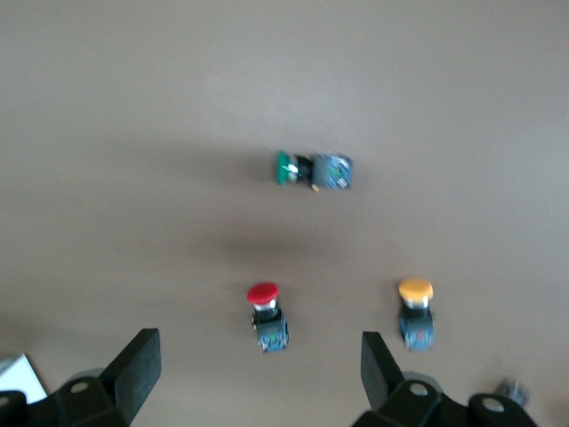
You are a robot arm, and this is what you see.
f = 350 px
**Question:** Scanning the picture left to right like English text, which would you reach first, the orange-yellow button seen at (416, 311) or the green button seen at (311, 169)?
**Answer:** the green button

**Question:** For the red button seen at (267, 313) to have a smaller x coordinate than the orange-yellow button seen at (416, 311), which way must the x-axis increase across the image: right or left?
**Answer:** right

